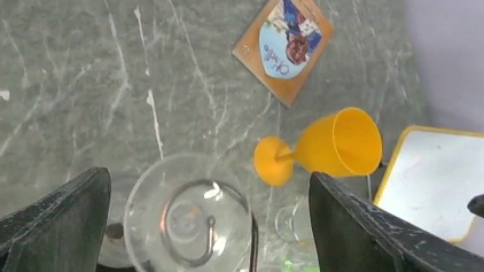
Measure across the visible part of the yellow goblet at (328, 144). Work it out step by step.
Actual span ≈ 18.2 cm
Endpoints: (253, 153), (380, 138)
Span in pixels = √((380 − 253)² + (153 − 138)²) = 128 px
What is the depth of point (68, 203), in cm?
11.4
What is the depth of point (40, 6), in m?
0.546
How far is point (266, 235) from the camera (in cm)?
64.1
